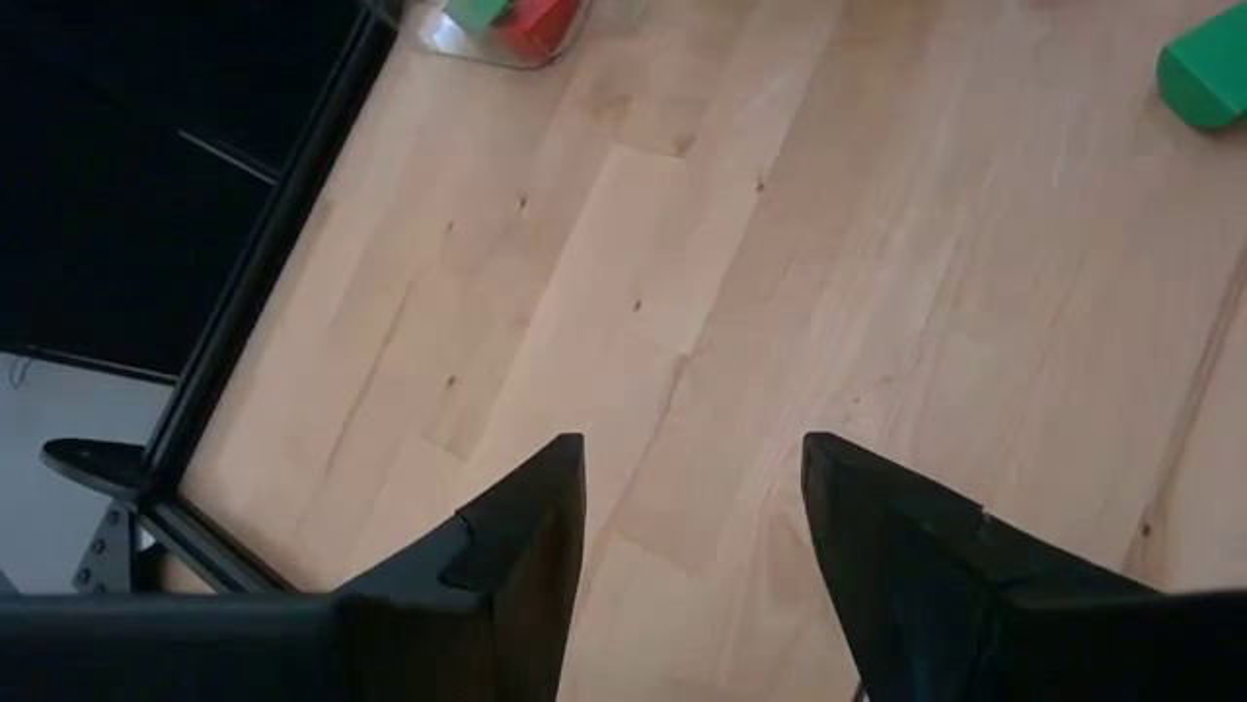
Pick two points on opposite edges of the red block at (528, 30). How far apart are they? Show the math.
Physical size ≈ 4.3 cm
Edge pixels: (495, 30), (567, 30)
Apparent size = 567 − 495 = 72 px
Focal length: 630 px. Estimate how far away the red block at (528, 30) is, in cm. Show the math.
Depth = focal length × physical size / apparent size = 630 × 4.3 / 72 = 37.6 cm
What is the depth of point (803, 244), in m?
0.302
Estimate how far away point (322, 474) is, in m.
0.374
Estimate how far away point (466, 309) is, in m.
0.365
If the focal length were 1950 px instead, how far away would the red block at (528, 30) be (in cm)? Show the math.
Depth = focal length × physical size / apparent size = 1950 × 4.3 / 72 = 116.5 cm
